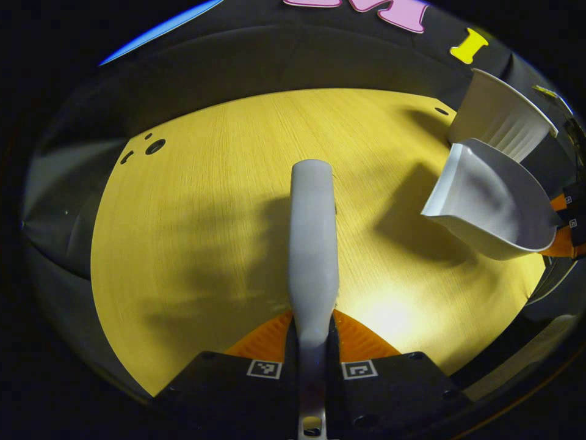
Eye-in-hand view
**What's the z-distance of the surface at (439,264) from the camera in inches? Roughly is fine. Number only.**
7

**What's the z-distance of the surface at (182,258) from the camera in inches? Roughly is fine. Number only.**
8

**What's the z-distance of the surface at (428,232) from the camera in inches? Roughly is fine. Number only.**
8

